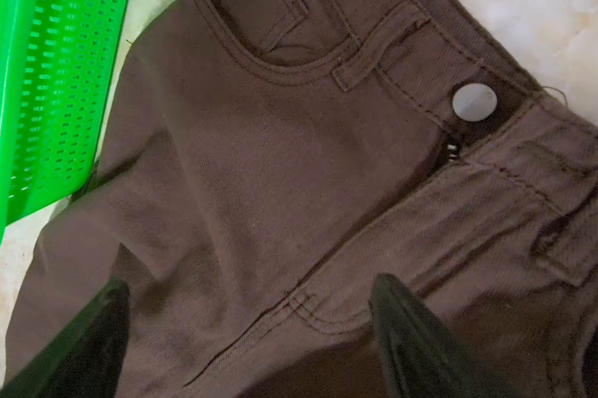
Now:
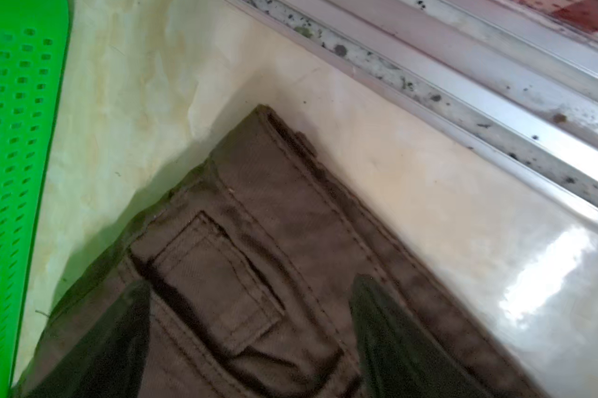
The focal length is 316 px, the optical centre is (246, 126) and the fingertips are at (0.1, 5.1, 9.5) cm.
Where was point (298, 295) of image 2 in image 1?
out of view
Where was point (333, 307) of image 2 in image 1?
out of view
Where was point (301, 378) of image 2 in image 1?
[313, 52]
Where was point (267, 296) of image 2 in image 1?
[296, 0]
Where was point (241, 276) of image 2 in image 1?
out of view
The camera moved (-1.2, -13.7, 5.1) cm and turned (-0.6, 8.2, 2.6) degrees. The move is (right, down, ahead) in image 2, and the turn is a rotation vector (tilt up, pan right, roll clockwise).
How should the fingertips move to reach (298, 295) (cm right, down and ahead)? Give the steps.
In image 1: out of view, so can't triangulate
Depth ~ 14.0 cm
Right of the camera ~ 2.3 cm
Down from the camera ~ 7.0 cm
From the fingertips = (right, down, depth) - fingertips = (2.3, 7.0, 14.0) - (0.1, 5.1, 9.5) = (2.2, 1.9, 4.5) cm
Between the fingers? no
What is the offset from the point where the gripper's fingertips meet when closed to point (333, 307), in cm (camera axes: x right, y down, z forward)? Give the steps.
In image 1: out of view, so can't triangulate
Depth ~ 13.7 cm
Right of the camera ~ 3.8 cm
Down from the camera ~ 7.3 cm
From the fingertips = (right, down, depth) - fingertips = (3.8, 7.3, 13.7) - (0.1, 5.1, 9.5) = (3.7, 2.2, 4.2) cm
Between the fingers? no
